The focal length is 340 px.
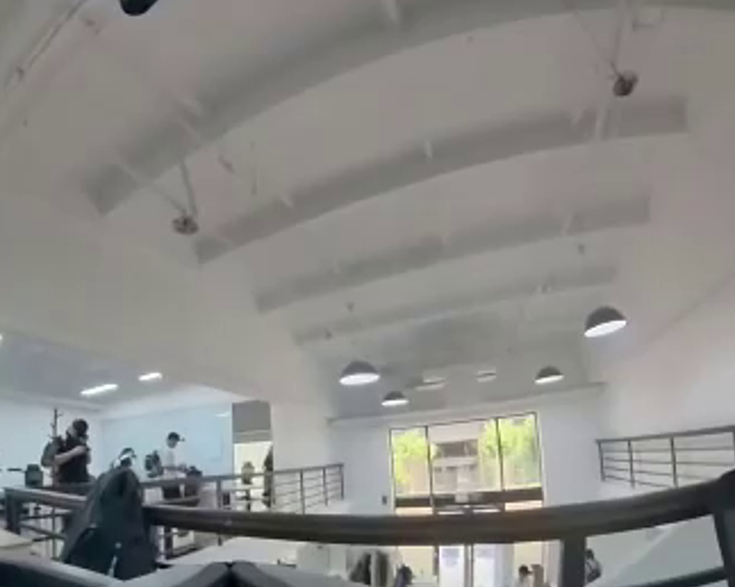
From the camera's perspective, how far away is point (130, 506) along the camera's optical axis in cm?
78.4

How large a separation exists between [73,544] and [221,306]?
12.661ft

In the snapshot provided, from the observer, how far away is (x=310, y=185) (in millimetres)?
3558

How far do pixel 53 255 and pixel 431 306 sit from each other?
491.3cm

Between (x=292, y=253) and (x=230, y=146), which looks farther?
(x=292, y=253)

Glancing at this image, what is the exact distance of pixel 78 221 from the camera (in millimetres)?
2404

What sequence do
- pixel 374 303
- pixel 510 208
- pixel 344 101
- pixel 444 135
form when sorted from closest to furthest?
pixel 344 101 < pixel 444 135 < pixel 510 208 < pixel 374 303

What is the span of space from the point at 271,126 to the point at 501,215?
2.837 meters

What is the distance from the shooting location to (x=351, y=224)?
4.105 meters

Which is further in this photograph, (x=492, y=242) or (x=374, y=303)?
(x=374, y=303)

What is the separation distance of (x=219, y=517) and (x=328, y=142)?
3.049 metres

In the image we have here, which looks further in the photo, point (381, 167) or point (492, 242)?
point (492, 242)

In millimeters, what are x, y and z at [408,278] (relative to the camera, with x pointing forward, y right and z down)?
(5041, 559, -204)

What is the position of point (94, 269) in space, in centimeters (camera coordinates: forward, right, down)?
(245.0, -233.1, -35.3)

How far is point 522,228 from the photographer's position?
4.545 meters

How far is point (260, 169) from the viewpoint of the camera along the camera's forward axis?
3.171 meters

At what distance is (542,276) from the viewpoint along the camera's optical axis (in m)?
5.176

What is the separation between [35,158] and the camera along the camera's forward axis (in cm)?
192.3

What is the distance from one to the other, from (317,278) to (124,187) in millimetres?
2861

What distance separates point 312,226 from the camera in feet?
13.092

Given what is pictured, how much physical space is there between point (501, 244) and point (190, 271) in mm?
3782

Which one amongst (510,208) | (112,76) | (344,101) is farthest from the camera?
(510,208)

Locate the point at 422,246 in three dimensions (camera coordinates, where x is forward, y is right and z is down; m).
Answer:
(4.767, 0.703, -0.599)
